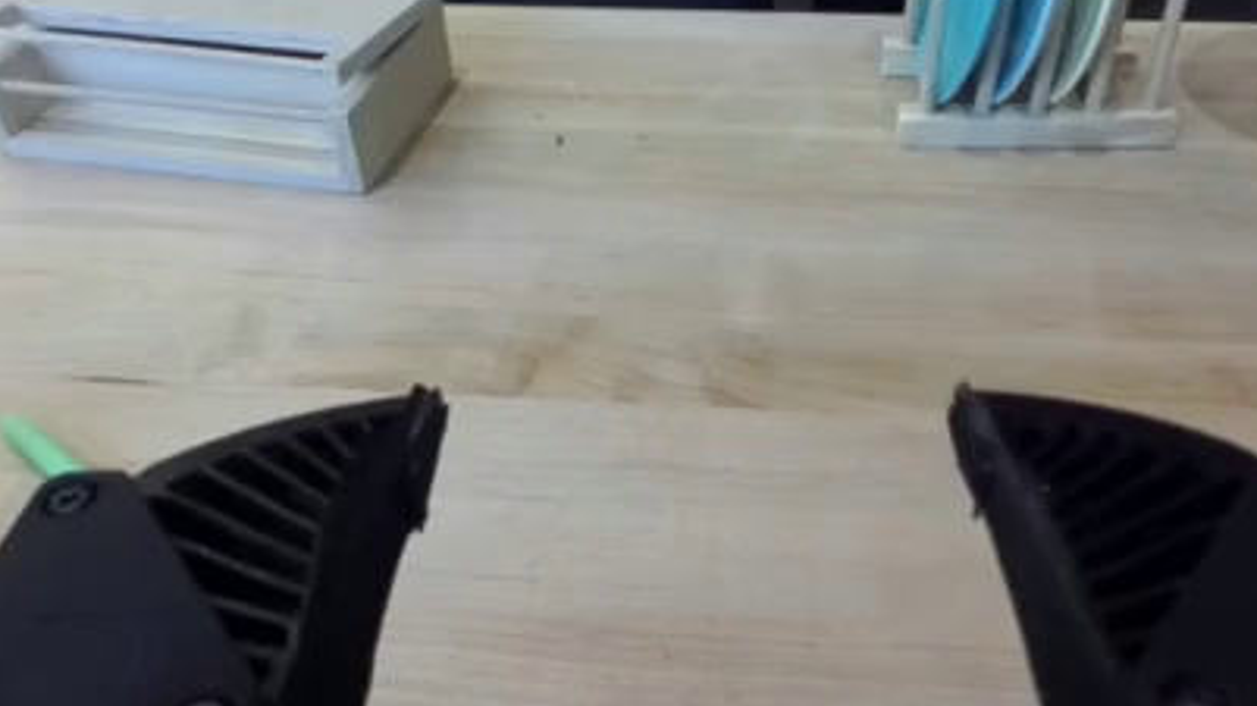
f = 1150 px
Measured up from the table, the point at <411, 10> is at 5.1 centimetres.
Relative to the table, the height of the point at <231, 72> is 4.0 centimetres.
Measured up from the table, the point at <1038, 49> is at 5.6 centimetres.
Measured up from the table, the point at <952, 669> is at 0.0 centimetres.
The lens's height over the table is 28.7 centimetres.
